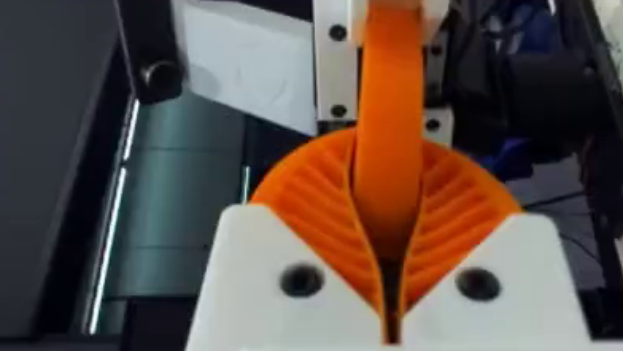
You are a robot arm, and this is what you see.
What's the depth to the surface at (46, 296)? The depth of the surface at (46, 296) is 231.5 centimeters.
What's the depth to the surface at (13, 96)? The depth of the surface at (13, 96) is 265.2 centimeters.
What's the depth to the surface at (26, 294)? The depth of the surface at (26, 294) is 230.3 centimeters.
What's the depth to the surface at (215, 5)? The depth of the surface at (215, 5) is 31.8 centimeters.
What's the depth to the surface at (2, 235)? The depth of the surface at (2, 235) is 239.9 centimeters.
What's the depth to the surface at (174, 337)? The depth of the surface at (174, 337) is 174.5 centimeters.
